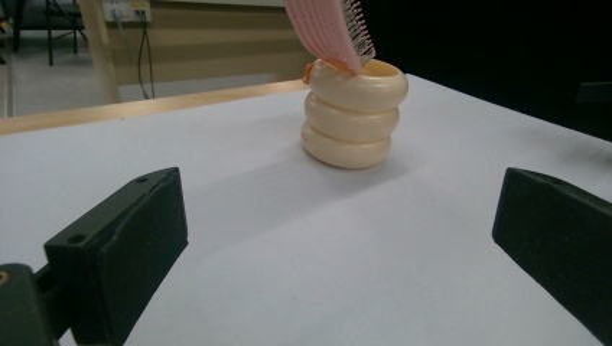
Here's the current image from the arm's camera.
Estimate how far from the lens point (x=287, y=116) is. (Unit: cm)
Approximately 44.1 cm.
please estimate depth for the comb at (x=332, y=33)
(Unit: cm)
Its depth is about 25.5 cm.
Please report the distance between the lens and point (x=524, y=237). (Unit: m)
0.084 m from the camera.
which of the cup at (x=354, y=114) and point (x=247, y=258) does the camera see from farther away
Probably the cup at (x=354, y=114).
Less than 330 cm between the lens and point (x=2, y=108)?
Yes.
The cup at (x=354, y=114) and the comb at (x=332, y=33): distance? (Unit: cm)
roughly 7.8 cm
